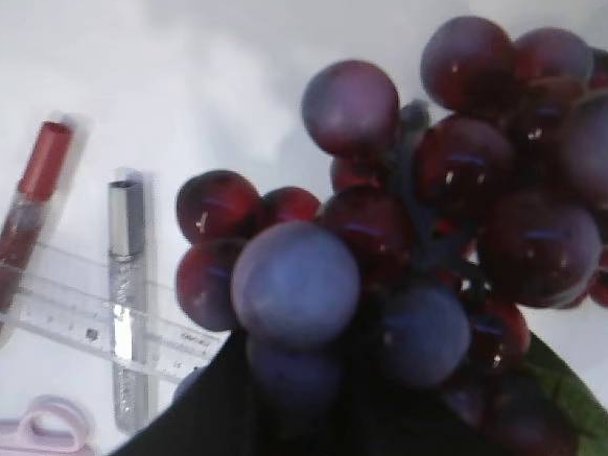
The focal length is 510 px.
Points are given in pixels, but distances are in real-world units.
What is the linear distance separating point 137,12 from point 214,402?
0.16 meters

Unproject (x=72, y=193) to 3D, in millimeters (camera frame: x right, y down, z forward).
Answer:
(-101, -15, 225)

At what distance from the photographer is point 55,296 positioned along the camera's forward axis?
9.58 inches

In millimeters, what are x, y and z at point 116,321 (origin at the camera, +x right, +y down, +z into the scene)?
(-85, 43, 237)

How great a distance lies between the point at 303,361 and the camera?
76 mm

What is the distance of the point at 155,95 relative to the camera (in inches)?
7.96

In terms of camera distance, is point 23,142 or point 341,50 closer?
point 341,50

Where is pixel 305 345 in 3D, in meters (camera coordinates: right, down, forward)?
(0.000, 0.016, 0.073)

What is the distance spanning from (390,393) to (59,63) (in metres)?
0.19

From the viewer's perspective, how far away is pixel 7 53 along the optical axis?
206 millimetres

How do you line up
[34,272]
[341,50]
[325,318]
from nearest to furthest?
[325,318] → [341,50] → [34,272]

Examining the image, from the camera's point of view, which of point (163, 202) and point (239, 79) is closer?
point (239, 79)

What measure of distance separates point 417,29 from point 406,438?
148 millimetres

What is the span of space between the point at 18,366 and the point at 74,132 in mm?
132

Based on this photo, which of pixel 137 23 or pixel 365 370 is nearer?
pixel 365 370

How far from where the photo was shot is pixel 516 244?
3.29 inches

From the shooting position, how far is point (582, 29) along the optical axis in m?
0.17

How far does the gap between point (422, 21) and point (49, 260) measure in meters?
0.19

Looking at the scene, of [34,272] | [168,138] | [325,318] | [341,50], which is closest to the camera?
[325,318]

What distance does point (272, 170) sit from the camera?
20.5cm

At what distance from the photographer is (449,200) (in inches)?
3.60

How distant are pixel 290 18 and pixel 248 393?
5.66 inches

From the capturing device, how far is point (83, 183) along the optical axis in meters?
0.22
